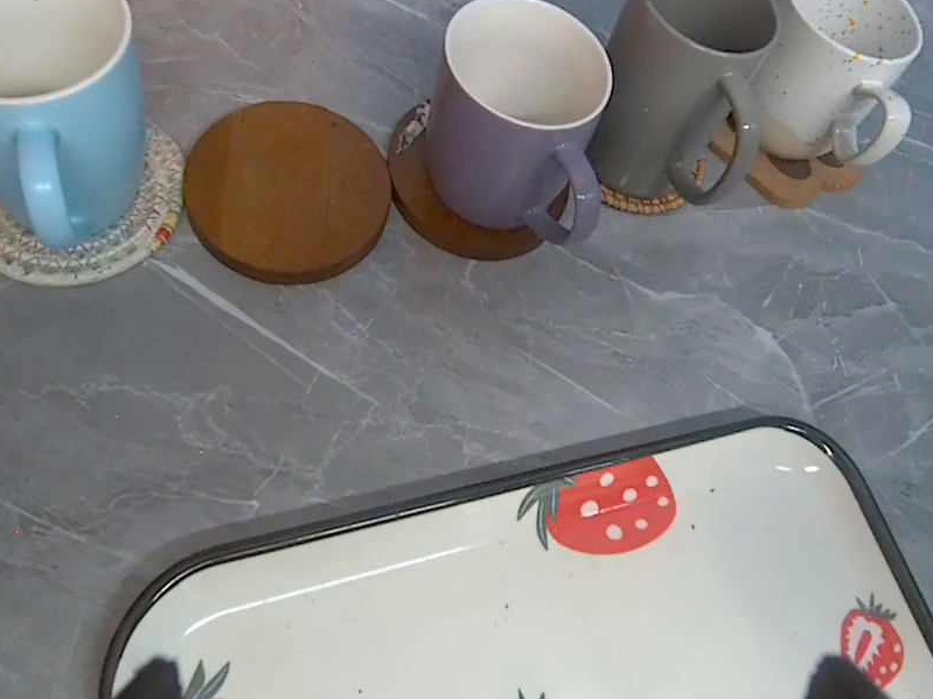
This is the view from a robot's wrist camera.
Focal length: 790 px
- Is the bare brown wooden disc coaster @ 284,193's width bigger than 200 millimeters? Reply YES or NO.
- NO
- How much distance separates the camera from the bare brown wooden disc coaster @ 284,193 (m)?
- 0.421 meters
